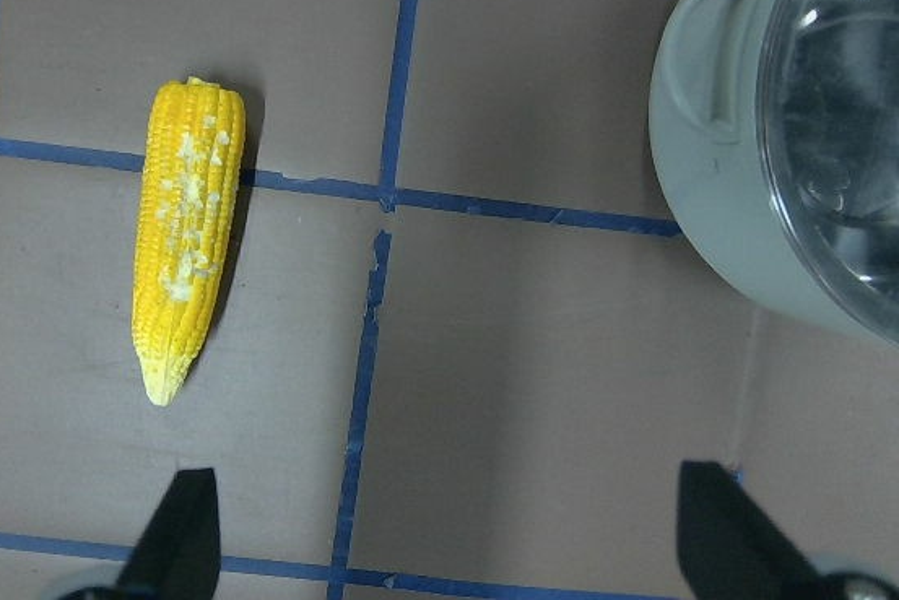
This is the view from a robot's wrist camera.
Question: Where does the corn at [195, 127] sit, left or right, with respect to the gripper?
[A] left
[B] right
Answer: A

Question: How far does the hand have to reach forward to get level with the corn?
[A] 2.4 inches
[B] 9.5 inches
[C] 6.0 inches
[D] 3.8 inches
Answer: B

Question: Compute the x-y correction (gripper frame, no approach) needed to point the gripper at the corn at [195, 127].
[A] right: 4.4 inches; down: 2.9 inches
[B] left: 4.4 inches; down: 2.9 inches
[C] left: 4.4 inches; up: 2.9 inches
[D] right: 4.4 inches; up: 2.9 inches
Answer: C

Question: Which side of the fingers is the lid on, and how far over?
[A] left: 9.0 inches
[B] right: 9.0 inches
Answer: B

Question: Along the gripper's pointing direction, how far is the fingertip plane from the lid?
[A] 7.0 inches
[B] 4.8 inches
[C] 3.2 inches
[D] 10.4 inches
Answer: D

